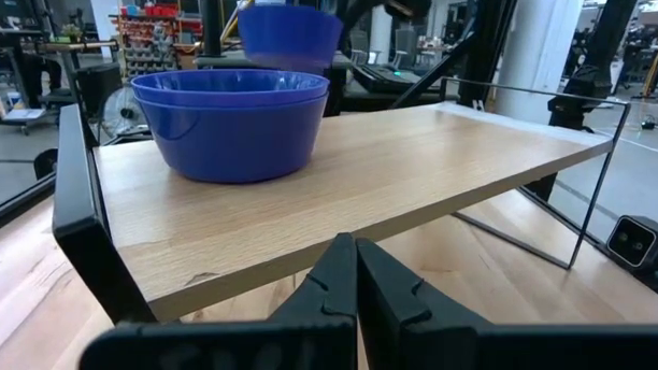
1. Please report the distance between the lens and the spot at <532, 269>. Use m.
About 0.361 m.
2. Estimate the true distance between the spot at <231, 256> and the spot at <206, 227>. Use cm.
I'd say 2.5 cm.
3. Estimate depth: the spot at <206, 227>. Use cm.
Depth: 14.5 cm.
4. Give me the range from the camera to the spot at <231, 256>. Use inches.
5.0 in.
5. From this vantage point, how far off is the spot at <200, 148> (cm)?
Maybe 18.0 cm.
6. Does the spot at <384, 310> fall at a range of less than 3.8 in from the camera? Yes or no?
Yes
